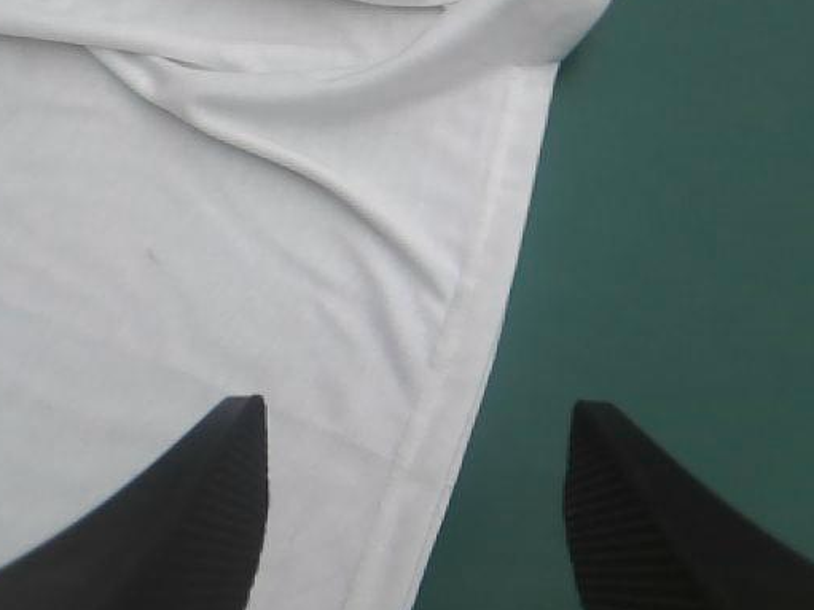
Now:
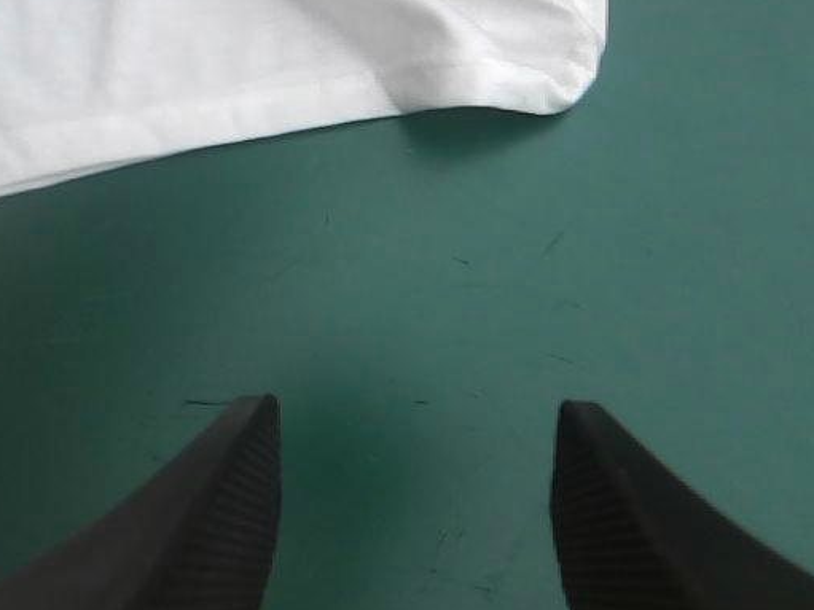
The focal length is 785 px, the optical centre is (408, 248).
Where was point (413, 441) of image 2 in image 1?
hidden
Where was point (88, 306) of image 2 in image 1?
out of view
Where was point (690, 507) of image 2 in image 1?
on the gripper
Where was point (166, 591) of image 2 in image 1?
on the gripper
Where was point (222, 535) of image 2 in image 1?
on the gripper
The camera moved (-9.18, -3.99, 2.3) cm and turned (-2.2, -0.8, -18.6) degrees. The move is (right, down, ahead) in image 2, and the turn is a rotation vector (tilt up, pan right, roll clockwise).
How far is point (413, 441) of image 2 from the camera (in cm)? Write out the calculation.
In image 1: hidden, so can't triangulate
Depth ≈ 28.8 cm
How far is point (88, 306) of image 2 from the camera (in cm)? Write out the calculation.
In image 1: out of view, so can't triangulate
Depth ≈ 28.6 cm
